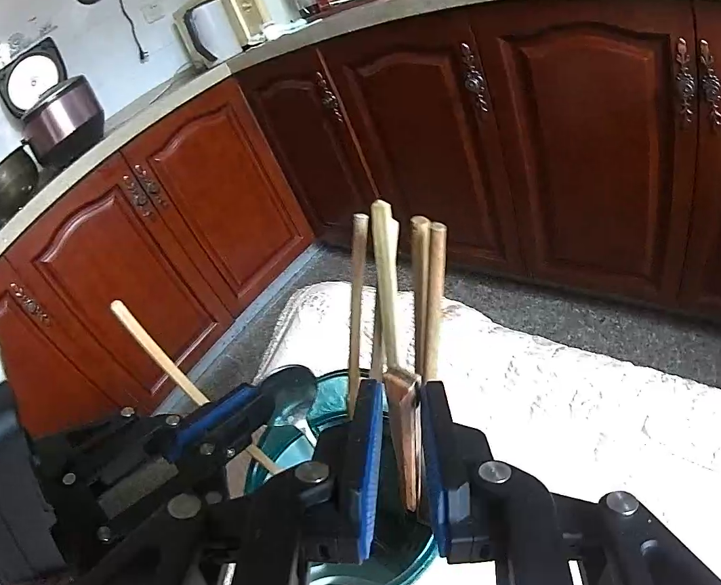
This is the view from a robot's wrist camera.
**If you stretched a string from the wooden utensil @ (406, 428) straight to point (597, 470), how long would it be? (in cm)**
About 19.8 centimeters, straight-line.

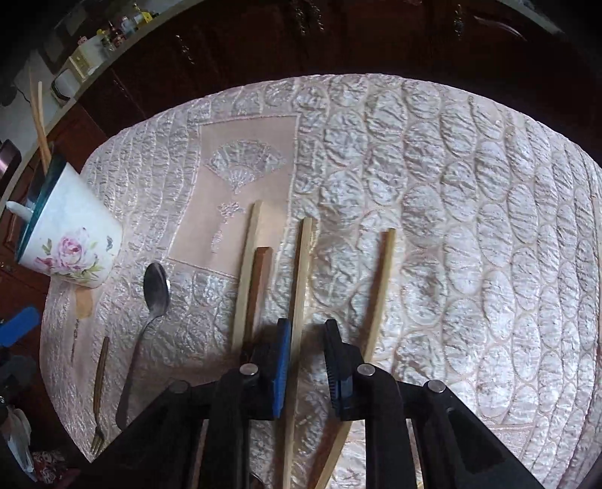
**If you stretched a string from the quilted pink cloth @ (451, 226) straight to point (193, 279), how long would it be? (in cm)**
About 18.1 centimeters, straight-line.

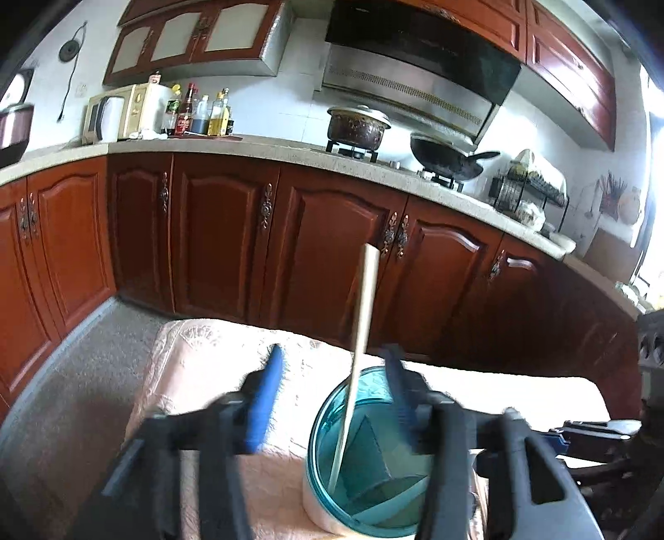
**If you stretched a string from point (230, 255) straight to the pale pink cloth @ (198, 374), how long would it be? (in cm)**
About 67.7 centimeters, straight-line.

